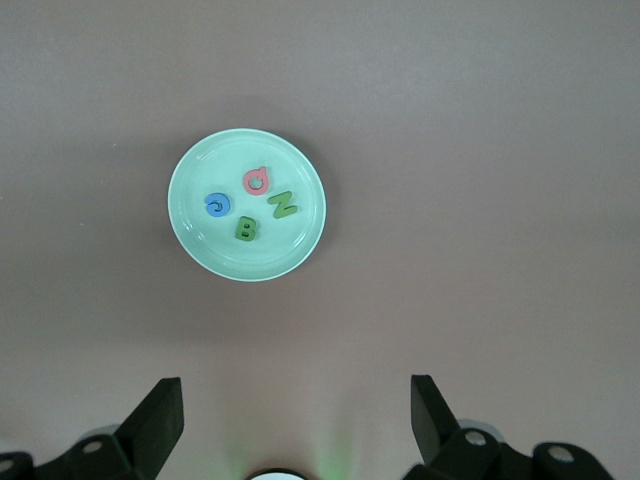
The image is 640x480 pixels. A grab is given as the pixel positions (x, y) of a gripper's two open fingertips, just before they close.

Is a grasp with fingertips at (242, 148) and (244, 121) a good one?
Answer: Yes

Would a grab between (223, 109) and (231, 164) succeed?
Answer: Yes

